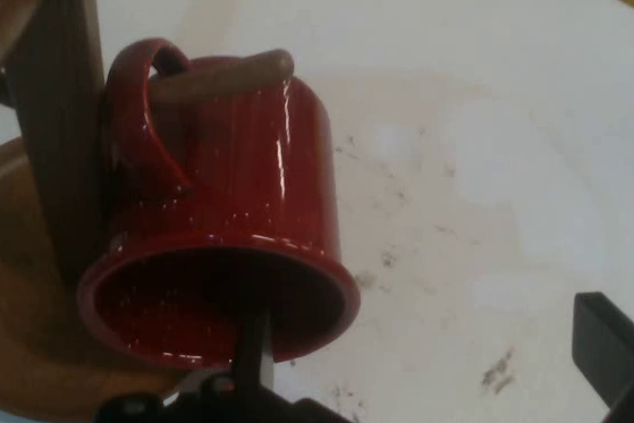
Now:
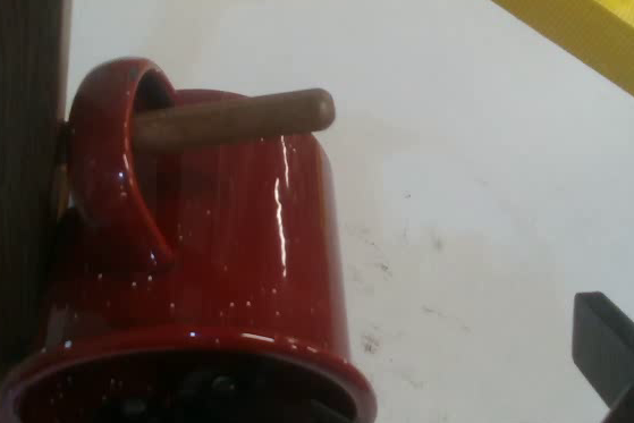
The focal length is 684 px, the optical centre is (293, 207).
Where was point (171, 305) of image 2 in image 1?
[190, 219]
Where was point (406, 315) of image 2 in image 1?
[421, 235]
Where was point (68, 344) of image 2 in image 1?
[120, 248]
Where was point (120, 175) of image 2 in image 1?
[144, 127]
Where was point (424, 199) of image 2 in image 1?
[439, 133]
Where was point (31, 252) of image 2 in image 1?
[94, 191]
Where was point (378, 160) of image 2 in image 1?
[395, 102]
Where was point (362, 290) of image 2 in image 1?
[381, 216]
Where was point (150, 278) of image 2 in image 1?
[175, 201]
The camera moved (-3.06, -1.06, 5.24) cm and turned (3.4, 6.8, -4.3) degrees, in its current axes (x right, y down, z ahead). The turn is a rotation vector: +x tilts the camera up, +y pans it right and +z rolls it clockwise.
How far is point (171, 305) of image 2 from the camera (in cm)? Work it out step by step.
Same point in image 1: (190, 219)
Lens distortion: small
Corrected for the turn = (190, 219) rotated by (-3.4, -6.8, 4.3) degrees = (103, 249)
Shift in x = 103 - 171 = -68 px
Pixels from centre = 103 - 293 = -190 px
Depth = (focal length * move right - pixels from centre * move ahead) / shift = (684 * (-3.06) - (-190) * 5.24) / (-68) = (-2093.04 - (-995.6)) / (-68) = -1097.44 / (-68) = 16.1 cm
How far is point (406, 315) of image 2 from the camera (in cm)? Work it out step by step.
Same point in image 1: (421, 235)
Lens distortion: small
Corrected for the turn = (421, 235) rotated by (-3.4, -6.8, 4.3) degrees = (335, 282)
Shift in x = 335 - 406 = -71 px
Pixels from centre = 335 - 293 = 42 px
Depth = (focal length * move right - pixels from centre * move ahead) / shift = (684 * (-3.06) - 42 * 5.24) / (-71) = (-2093.04 - 220.08) / (-71) = -2313.12 / (-71) = 32.6 cm
